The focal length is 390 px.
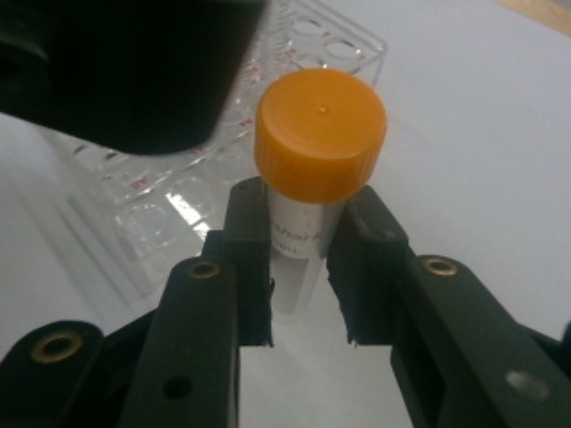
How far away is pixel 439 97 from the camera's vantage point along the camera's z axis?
289 millimetres

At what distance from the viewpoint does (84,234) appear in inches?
7.81

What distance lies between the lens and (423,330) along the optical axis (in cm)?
6.6

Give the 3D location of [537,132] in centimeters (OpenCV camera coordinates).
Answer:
(17.6, -5.7, 27.7)

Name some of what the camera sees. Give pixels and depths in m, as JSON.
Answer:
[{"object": "orange cap", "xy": [320, 134], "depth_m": 0.064}]

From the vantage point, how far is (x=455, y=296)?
6.7 cm

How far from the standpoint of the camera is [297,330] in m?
0.18

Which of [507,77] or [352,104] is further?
[507,77]

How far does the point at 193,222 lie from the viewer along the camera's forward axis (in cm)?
20.2

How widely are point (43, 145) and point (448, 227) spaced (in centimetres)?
24.4

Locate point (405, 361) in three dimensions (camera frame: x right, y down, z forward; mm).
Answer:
(24, 29, 77)

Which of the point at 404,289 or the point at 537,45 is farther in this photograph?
the point at 537,45

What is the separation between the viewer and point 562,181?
9.94 inches

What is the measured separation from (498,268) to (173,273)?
196 mm

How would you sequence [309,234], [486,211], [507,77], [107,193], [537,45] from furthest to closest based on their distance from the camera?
[537,45] > [507,77] > [486,211] > [107,193] > [309,234]

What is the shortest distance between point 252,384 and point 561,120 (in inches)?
11.12

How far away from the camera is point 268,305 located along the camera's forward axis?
0.266 ft

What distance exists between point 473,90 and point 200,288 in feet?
0.97
